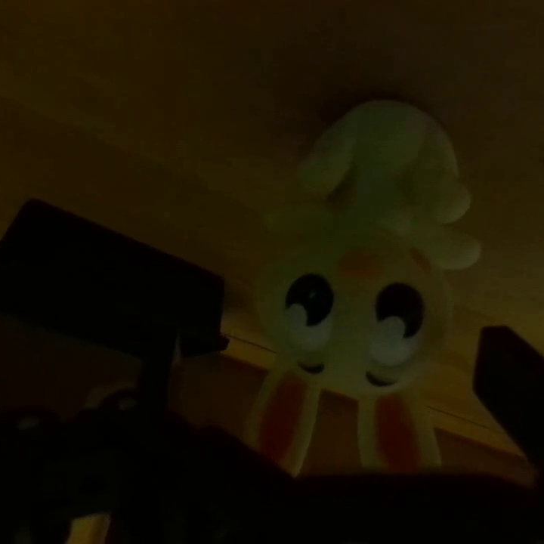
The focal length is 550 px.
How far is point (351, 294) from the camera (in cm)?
15.2
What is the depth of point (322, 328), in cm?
15.5
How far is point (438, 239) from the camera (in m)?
0.182
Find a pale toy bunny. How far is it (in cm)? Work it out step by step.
Pixel: (353, 293)
Opposite edges: (266, 272), (450, 307)
Size in pixels = sqrt((450 - 266)^2 + (307 - 272)^2) = 187 px
True size ≈ 5.4 cm
Depth = focal length * true size / size in pixels = 550 * 5.4 / 187 = 15.9 cm
